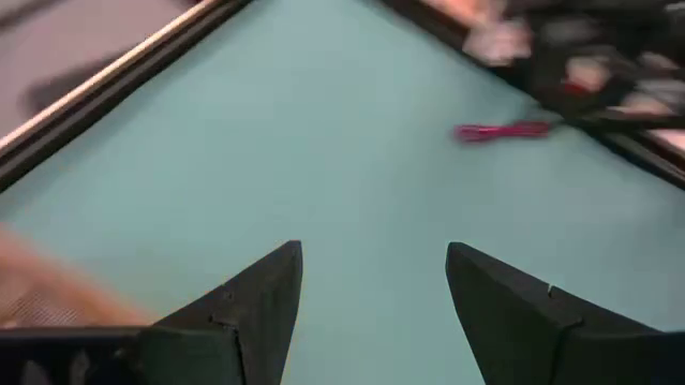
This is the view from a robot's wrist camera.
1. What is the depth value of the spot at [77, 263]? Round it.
It's 26 cm away.
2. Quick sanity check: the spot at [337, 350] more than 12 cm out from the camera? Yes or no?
yes
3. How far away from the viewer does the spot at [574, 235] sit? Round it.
Estimated at 41 cm.
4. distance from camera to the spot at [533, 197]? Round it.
I'd say 42 cm.
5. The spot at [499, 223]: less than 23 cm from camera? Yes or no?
no
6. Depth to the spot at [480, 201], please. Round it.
That's 40 cm.
